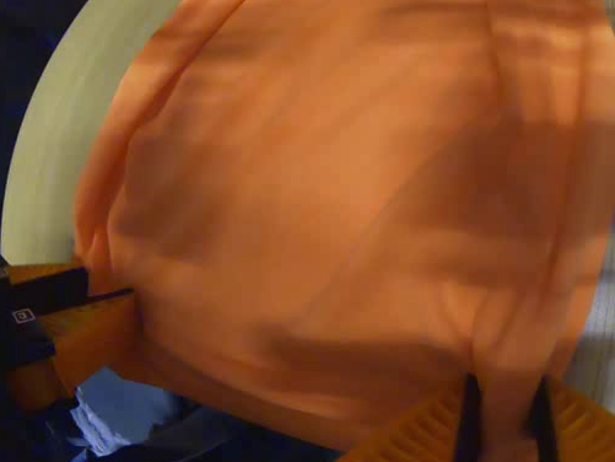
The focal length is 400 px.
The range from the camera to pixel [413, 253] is 13.6 cm.
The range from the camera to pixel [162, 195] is 20.1 cm.
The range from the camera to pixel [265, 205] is 16.8 cm.
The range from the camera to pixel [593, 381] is 10.2 cm.
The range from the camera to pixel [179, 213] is 19.4 cm.
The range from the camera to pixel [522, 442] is 10.5 cm.
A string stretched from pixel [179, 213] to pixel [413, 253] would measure 12.1 cm.
